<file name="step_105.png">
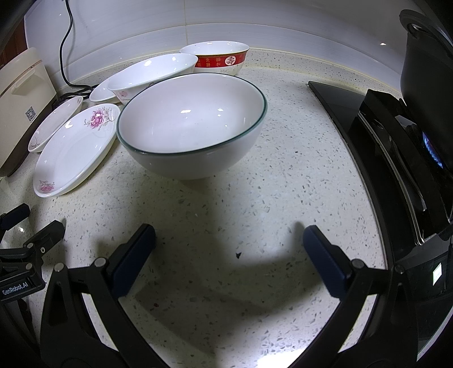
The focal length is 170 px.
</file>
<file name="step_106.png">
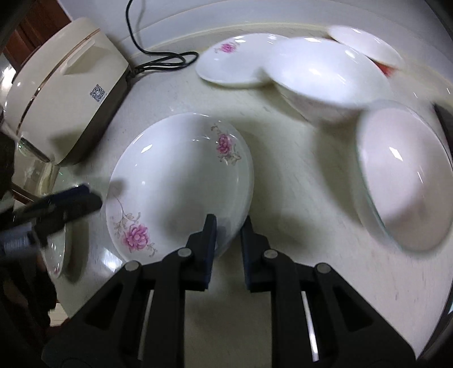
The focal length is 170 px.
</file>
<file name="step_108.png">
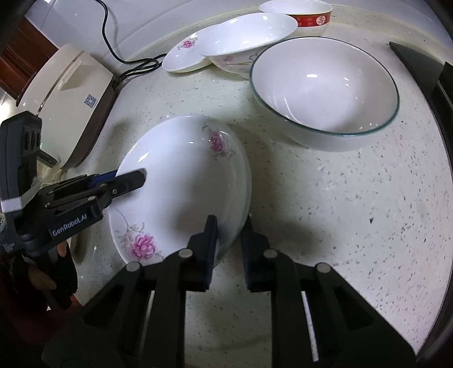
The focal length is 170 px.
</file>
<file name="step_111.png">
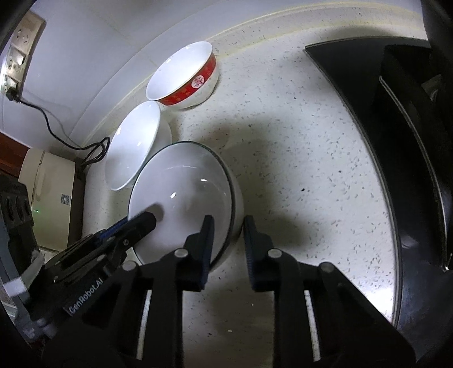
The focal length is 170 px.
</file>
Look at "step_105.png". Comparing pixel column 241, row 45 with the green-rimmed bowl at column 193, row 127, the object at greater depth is pixel column 241, row 45.
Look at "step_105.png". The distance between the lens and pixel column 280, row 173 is 138 mm.
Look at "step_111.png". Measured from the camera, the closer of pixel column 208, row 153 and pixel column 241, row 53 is pixel column 208, row 153.
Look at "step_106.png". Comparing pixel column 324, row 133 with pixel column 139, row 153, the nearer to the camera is pixel column 324, row 133.
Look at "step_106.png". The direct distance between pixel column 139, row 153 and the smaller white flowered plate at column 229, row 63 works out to 165 mm.
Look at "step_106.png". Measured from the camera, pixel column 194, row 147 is 158 mm away.
